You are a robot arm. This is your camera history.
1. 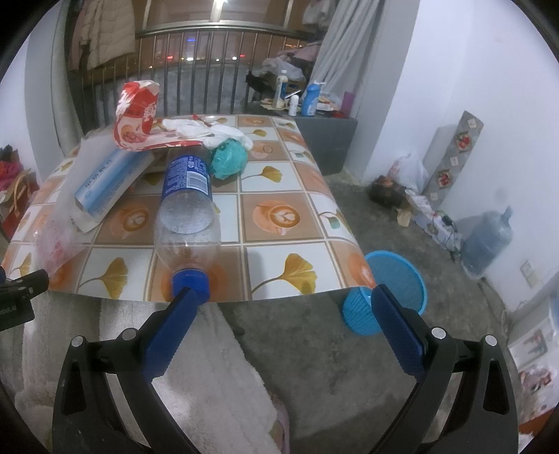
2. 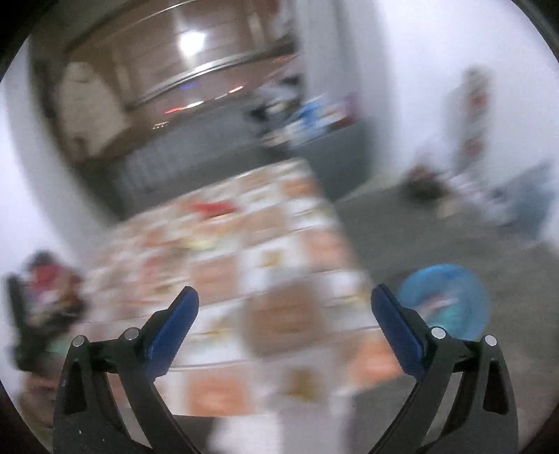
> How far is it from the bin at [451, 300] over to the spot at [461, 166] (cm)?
~100.1cm.
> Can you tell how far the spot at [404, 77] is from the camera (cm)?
~82.1cm.
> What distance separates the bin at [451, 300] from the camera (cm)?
~46.7cm.
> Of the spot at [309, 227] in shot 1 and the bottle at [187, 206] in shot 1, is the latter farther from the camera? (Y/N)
N.
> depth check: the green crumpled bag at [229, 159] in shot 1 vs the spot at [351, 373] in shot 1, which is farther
The spot at [351, 373] in shot 1.
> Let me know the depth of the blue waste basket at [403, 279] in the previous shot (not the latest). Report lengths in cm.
~64.5cm.
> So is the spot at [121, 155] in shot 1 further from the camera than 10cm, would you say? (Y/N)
Y.
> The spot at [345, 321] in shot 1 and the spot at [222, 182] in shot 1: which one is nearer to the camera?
The spot at [222, 182] in shot 1.
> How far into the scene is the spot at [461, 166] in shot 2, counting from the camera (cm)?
~97.5cm.
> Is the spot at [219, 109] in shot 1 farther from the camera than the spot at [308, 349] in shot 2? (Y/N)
Y.
